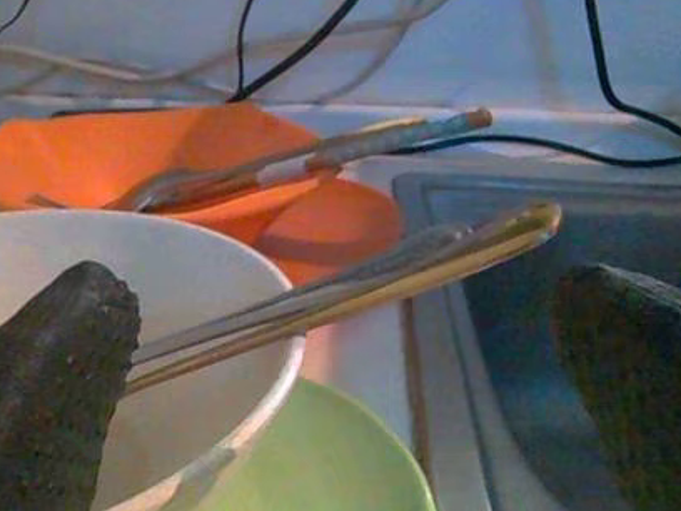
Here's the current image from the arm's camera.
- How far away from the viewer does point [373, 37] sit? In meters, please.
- 0.525 meters
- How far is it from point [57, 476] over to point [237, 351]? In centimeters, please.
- 9.9 centimeters
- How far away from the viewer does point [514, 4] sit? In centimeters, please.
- 50.8 centimeters
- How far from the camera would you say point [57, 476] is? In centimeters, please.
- 7.1 centimeters
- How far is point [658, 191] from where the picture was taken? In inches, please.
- 19.7 inches
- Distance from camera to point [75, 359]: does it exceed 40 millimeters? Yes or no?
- Yes
